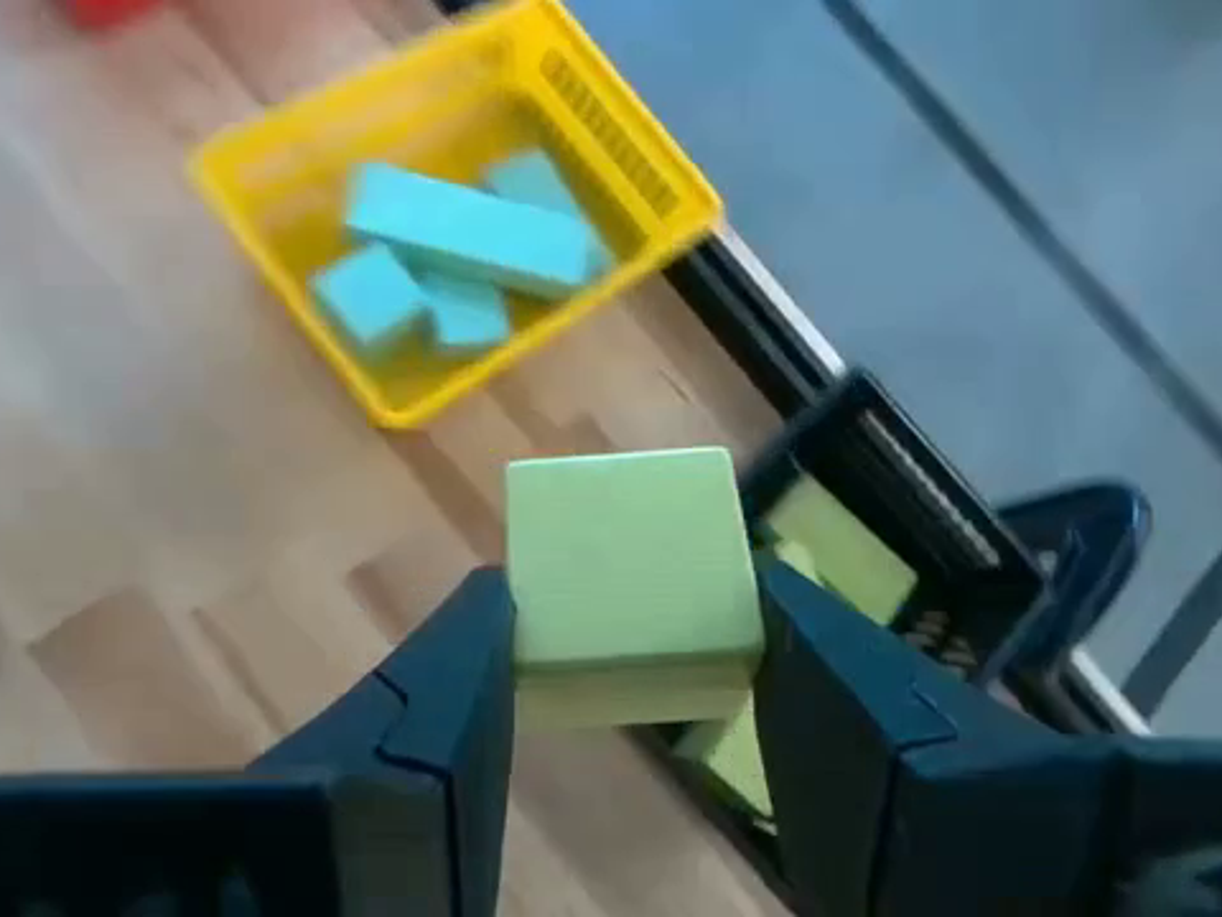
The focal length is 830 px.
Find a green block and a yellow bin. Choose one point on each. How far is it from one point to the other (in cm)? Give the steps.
Green block: at (627, 556), depth ≈ 10.0 cm
Yellow bin: at (505, 87), depth ≈ 34.1 cm
Difference across the image ≈ 16.8 cm
Depth difference = 34.1 − 10.0 = 24.1 cm
Straight-line distance = √(difference across the image² + depth difference²) = √(16.8² + 24.1²) = 29.4 cm
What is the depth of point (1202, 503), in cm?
152.8
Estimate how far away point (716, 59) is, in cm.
150.5
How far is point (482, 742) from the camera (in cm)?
7.1
